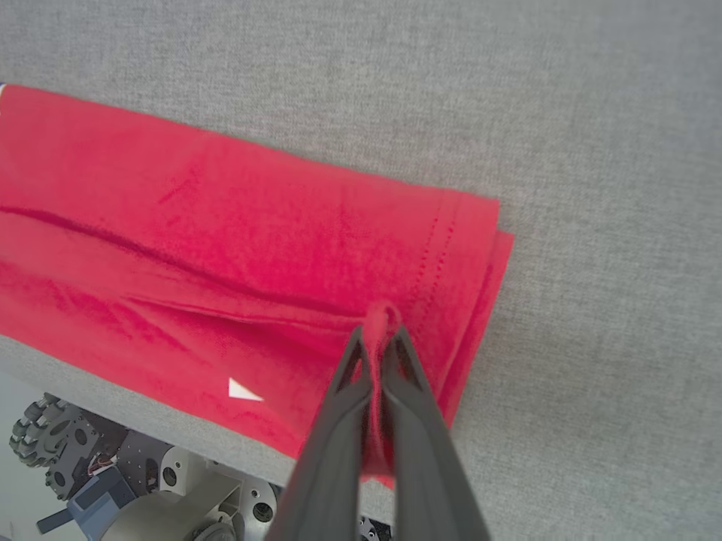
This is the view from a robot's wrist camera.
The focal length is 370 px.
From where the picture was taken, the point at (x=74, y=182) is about 0.181 m away.
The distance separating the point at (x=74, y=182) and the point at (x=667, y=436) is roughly 0.267 m.
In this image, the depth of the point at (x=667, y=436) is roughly 0.113 m.
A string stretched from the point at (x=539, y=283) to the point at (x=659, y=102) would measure 0.064 m.
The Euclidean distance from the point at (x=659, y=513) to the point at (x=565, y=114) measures 0.140 m.
